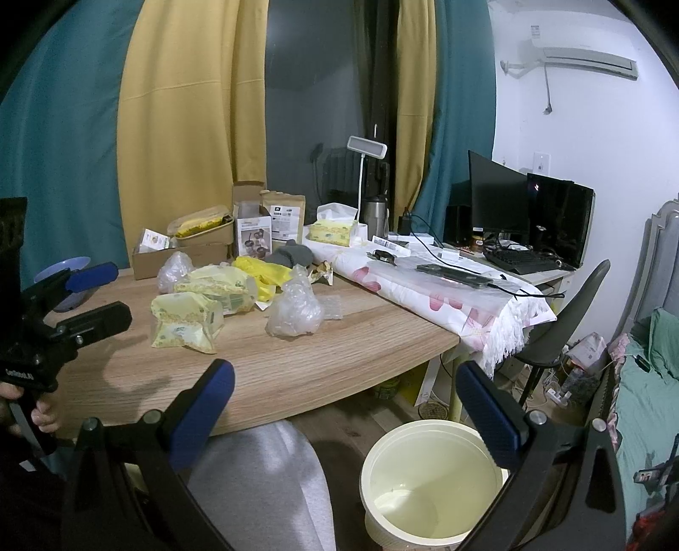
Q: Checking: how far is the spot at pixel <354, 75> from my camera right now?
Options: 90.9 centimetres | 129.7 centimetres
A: 90.9 centimetres
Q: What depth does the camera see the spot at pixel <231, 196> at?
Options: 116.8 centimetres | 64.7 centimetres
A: 64.7 centimetres
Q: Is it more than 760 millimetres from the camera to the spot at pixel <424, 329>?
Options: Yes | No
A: No
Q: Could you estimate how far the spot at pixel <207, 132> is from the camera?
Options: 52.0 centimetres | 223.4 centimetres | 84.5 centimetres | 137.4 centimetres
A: 52.0 centimetres
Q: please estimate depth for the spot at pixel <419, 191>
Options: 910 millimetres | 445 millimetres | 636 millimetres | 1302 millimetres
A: 910 millimetres
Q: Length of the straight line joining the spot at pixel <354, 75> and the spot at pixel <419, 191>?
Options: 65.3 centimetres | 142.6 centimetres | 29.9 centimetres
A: 65.3 centimetres
